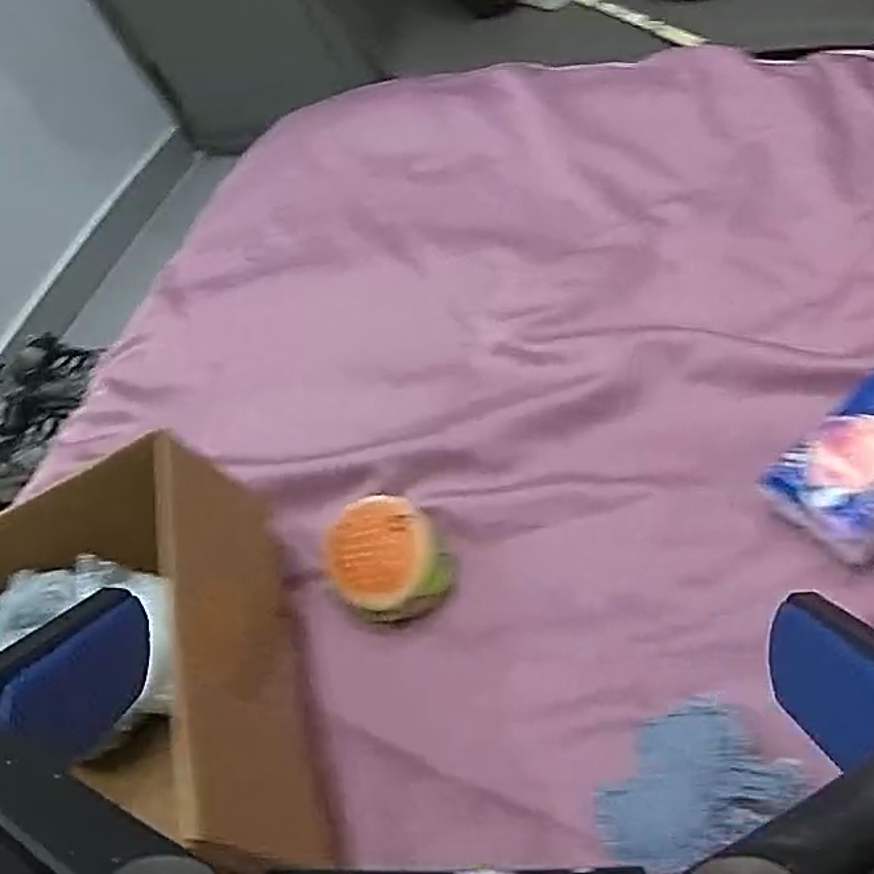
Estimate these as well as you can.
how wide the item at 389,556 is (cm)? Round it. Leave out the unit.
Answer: 5
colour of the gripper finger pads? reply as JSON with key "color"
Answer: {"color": "blue"}
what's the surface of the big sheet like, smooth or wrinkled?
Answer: wrinkled
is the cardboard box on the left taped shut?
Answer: no, it's open
